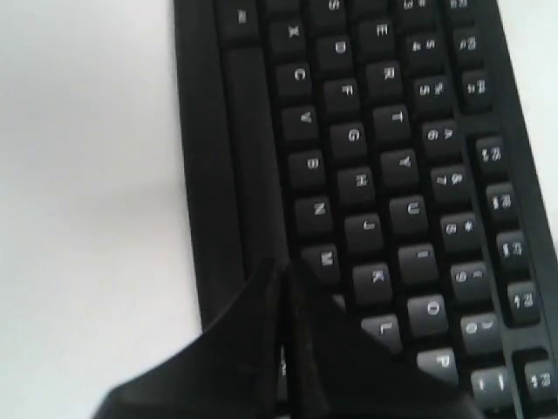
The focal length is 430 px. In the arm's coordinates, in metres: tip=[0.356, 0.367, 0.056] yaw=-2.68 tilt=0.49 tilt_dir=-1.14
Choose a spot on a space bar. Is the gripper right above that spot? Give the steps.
Space bar: pixel (251, 157)
Spot straight below the gripper: (277, 295)
Gap right in the image: about -0.012 m
Gap up in the image: about 0.055 m
Image right, in the arm's axes = (cos(yaw), sin(yaw)) = (cos(-2.68), sin(-2.68)) = (-0.895, -0.445)
Image up, in the arm's axes = (-sin(yaw), cos(yaw)) = (0.445, -0.895)
Move = gap right * image right + gap up * image up = -0.012 * (-0.895, -0.445) + 0.055 * (0.445, -0.895) = (0.035, -0.044) m
Goal = tip + move = (0.356, 0.367) + (0.035, -0.044) = (0.391, 0.323) m
Distance to move = sqrt(0.035^2 + (-0.044)^2) = 0.056 m
Lined up (within 0.02 m)? 0.056 >= 0.02, so no
